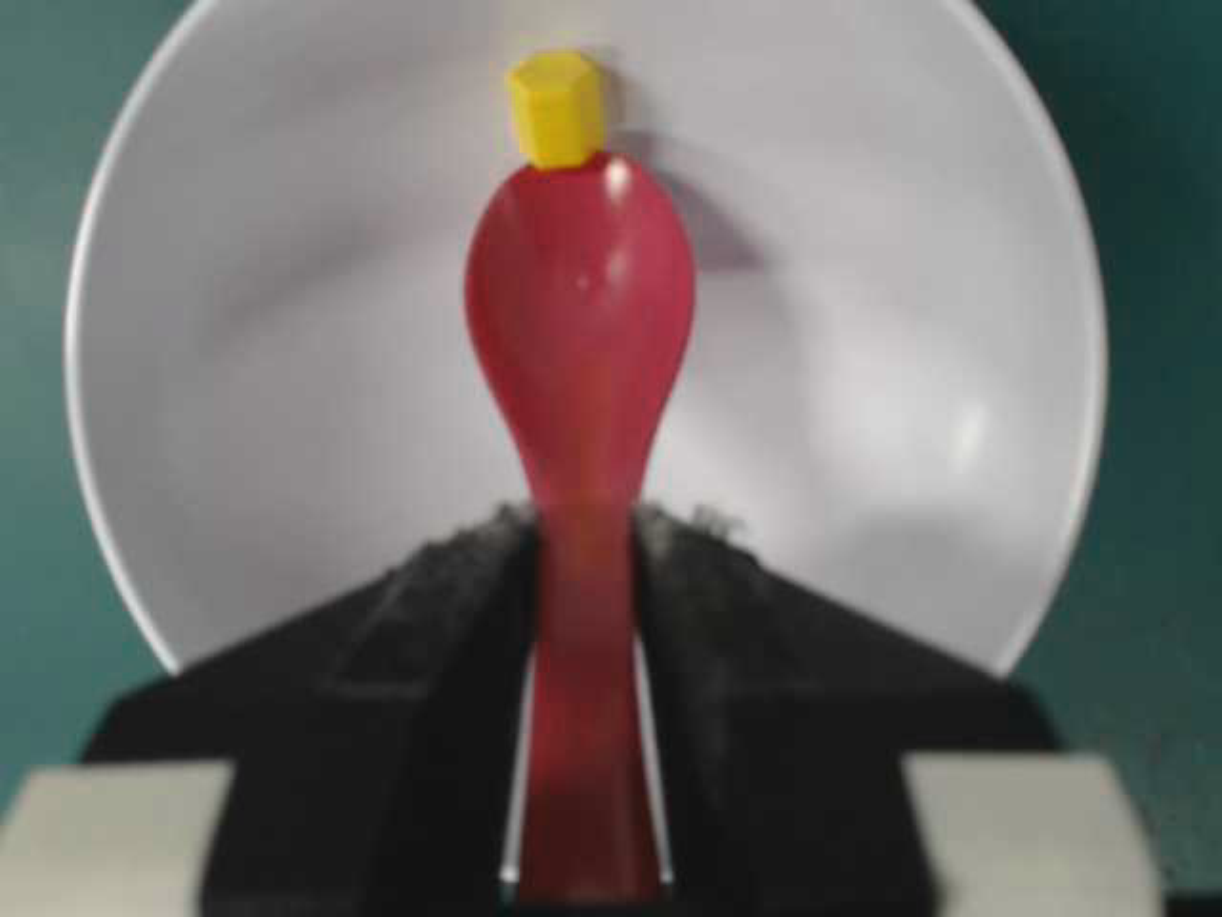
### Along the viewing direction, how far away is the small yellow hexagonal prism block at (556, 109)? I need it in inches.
Estimated at 7.4 in.

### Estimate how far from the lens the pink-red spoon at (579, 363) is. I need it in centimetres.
About 17.6 cm.

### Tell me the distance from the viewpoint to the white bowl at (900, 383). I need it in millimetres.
210 mm from the camera.

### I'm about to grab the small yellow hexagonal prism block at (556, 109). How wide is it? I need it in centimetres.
That'd be about 1.5 cm.

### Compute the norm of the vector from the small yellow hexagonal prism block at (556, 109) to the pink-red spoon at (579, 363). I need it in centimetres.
Approximately 4.2 cm.

